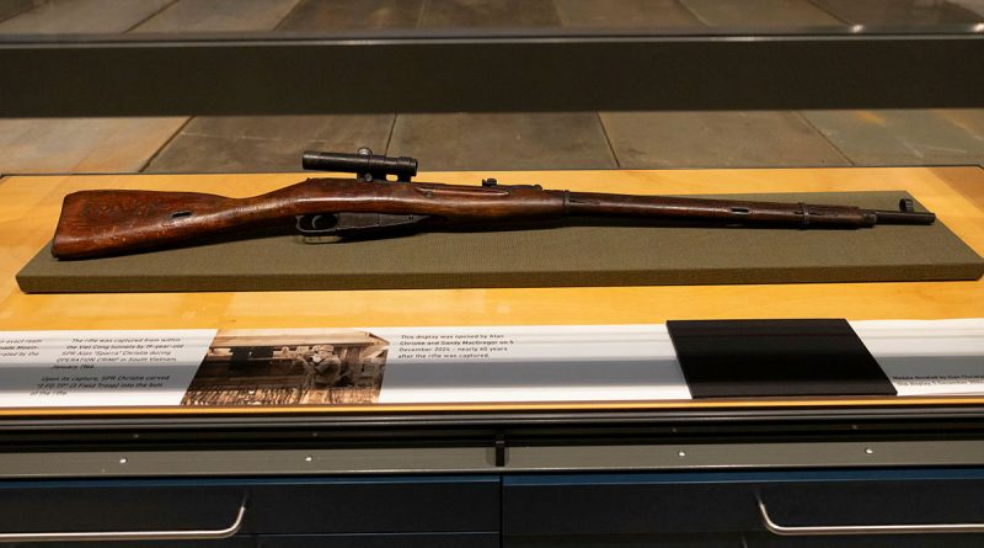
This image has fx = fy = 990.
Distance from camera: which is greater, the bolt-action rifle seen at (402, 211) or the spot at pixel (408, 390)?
bolt-action rifle seen at (402, 211)
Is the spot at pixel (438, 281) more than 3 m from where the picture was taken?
no
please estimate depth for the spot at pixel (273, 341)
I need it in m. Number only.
1.26
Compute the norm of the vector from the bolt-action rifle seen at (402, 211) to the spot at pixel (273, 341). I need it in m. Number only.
0.26
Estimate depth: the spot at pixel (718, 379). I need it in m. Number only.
1.20
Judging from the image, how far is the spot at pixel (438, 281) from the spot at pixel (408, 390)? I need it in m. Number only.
0.21
